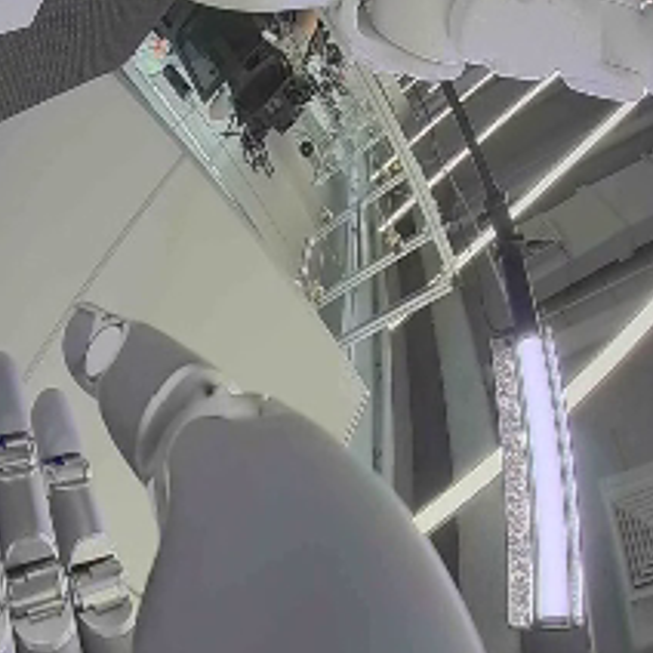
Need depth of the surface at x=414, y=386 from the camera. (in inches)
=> 122.6
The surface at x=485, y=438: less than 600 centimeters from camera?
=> yes
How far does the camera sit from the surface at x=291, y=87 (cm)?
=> 182.2
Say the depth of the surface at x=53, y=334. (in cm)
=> 90.2
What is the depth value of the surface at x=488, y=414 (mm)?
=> 2621
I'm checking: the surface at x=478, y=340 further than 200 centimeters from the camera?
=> yes
